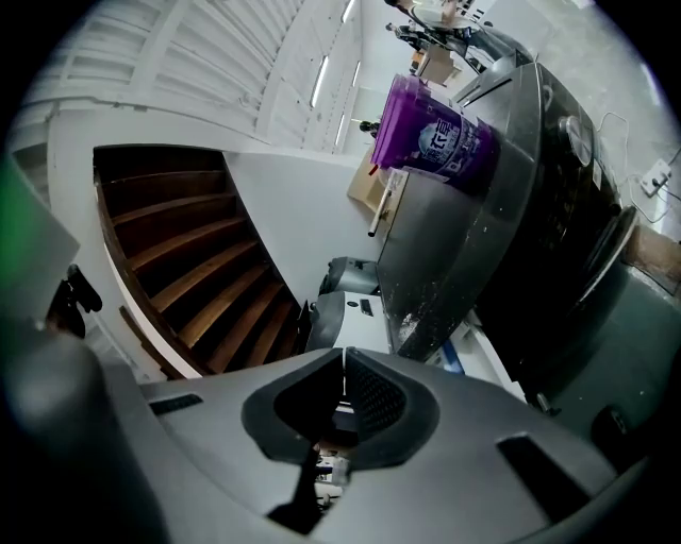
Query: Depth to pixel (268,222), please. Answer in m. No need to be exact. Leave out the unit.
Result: 1.57
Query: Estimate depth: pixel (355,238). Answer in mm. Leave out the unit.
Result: 1649
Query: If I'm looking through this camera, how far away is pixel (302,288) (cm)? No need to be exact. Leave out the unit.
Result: 192
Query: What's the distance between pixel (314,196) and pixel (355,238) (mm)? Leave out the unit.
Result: 598
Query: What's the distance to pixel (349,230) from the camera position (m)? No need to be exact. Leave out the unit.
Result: 1.61
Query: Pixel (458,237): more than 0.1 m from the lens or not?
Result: Yep
